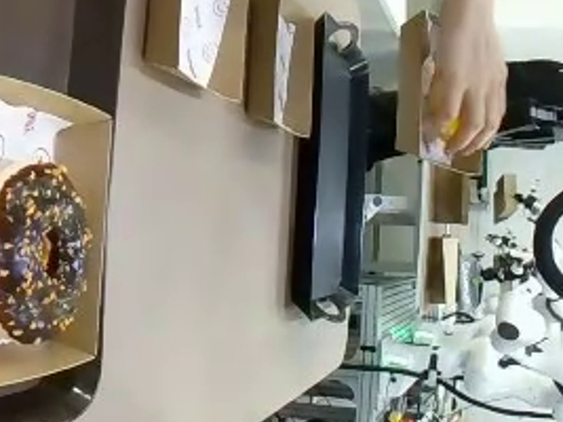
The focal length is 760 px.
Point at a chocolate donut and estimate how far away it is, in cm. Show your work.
Location: (26, 237)
Endpoints: (10, 336), (37, 163)
Size in the image = sqrt((37 - 10)**2 + (336 - 163)**2) = 175 px
Real size ~ 8.9 cm
Depth = focal length * real size / size in the image = 760 * 8.9 / 175 = 38.7 cm
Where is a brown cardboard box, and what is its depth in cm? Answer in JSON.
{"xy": [83, 148], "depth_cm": 44.2}
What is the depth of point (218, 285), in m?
0.73
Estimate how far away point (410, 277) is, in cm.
278.2
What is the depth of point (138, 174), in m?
0.57
